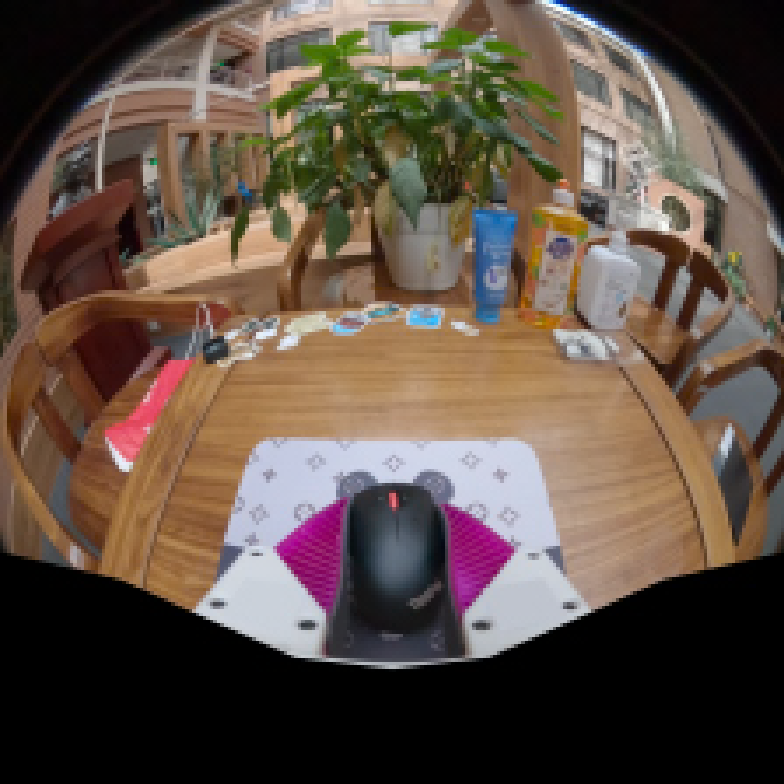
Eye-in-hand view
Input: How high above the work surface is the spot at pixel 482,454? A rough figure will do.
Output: Relative to the work surface, the height of the spot at pixel 482,454 is 0 inches.
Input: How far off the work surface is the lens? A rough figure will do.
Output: The camera is 8 inches above the work surface.
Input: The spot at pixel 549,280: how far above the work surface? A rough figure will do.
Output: Measured up from the work surface, the spot at pixel 549,280 is at 3 inches.
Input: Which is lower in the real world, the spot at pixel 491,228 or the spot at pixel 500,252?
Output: Of the spot at pixel 491,228 and the spot at pixel 500,252, the spot at pixel 500,252 is lower.
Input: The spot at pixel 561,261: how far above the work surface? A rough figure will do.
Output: Relative to the work surface, the height of the spot at pixel 561,261 is 4 inches.
